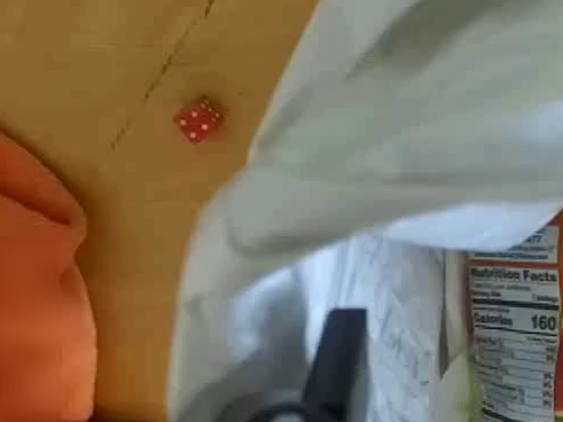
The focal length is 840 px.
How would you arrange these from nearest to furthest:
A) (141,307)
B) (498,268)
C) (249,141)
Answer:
(498,268)
(249,141)
(141,307)

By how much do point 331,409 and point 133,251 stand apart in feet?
1.112

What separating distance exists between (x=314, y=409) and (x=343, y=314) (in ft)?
0.107

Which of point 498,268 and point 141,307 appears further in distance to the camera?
point 141,307

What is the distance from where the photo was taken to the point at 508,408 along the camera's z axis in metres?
0.321

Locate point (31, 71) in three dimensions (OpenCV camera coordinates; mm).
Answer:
(-113, -64, 420)

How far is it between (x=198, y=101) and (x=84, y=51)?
55 millimetres

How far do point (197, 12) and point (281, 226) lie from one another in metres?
0.280

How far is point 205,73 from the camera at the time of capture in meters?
0.408

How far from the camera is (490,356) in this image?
322 millimetres

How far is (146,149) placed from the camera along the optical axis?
1.405ft

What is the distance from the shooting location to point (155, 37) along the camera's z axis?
1.324 ft

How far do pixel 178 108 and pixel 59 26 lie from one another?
0.062m

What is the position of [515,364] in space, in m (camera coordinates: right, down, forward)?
(0.091, 0.060, 0.316)

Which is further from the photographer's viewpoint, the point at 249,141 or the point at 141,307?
the point at 141,307

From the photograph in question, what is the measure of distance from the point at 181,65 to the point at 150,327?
147mm

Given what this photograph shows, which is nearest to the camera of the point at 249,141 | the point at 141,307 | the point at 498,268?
the point at 498,268

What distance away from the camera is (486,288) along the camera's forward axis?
1.034 feet

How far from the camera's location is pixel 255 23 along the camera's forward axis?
39.5cm

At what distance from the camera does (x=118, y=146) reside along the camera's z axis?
0.429m

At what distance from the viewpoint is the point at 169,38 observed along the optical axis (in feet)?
1.323

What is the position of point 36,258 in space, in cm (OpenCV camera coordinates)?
(-11.2, 2.3, 41.9)
